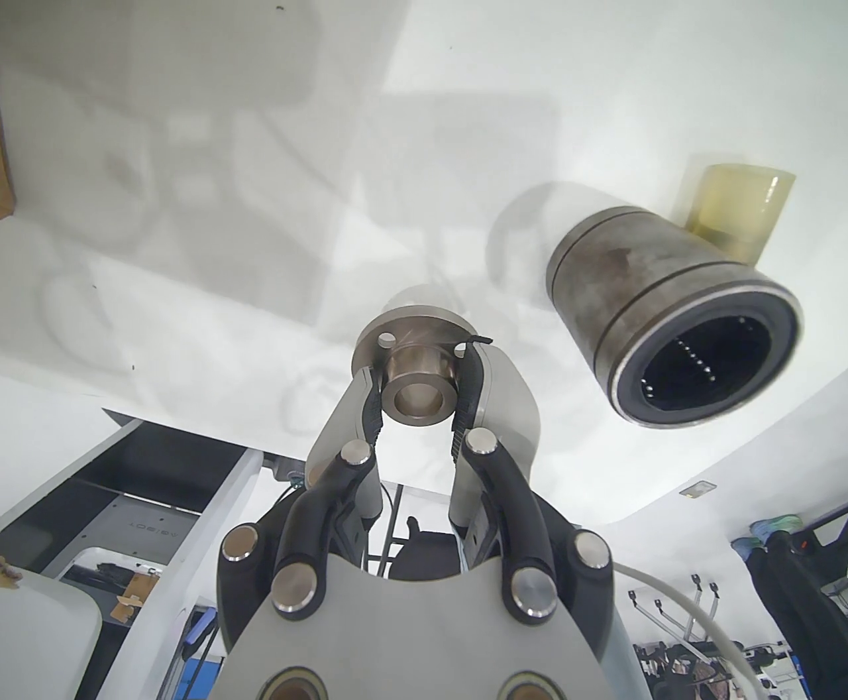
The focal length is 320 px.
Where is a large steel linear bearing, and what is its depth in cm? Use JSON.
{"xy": [668, 311], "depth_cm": 7.6}
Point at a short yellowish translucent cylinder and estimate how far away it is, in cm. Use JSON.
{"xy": [735, 209], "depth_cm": 10.6}
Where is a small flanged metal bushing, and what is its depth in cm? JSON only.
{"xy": [418, 372], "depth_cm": 11.7}
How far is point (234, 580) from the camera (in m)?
0.064
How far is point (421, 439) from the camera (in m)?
0.223
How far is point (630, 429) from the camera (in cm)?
20.5
